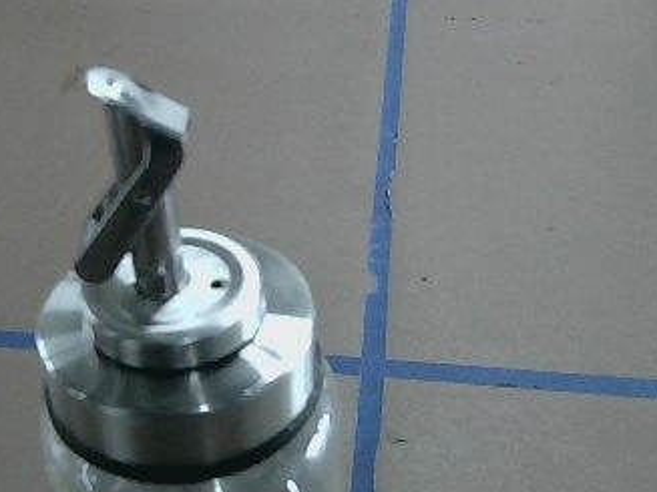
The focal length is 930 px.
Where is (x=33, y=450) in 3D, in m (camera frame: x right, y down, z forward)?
(-0.113, 0.078, 0.345)

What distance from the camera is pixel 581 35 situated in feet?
2.02

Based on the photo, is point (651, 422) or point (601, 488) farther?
point (651, 422)

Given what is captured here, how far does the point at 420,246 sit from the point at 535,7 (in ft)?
0.89

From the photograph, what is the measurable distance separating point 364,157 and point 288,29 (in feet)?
0.52

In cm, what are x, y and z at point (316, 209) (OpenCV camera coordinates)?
(-0.6, -1.8, 46.9)

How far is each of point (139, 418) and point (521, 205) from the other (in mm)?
351

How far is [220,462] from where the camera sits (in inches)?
6.13

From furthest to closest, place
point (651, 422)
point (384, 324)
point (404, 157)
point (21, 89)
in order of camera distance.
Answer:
point (21, 89) → point (404, 157) → point (384, 324) → point (651, 422)

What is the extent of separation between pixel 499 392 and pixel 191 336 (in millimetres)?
244

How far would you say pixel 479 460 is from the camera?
349mm

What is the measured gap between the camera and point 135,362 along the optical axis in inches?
6.03

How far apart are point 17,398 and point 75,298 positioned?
8.72 inches

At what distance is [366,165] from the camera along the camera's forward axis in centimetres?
50.0

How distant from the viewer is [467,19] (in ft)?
2.08

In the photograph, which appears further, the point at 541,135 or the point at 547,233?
the point at 541,135

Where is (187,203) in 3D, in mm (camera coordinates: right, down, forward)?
(-72, -22, 471)

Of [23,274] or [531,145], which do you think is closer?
[23,274]

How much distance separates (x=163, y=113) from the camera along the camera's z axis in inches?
5.54

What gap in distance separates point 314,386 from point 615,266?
0.986 feet

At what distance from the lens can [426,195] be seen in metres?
0.48

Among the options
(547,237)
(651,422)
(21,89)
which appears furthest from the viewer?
(21,89)

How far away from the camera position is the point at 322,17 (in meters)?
0.64
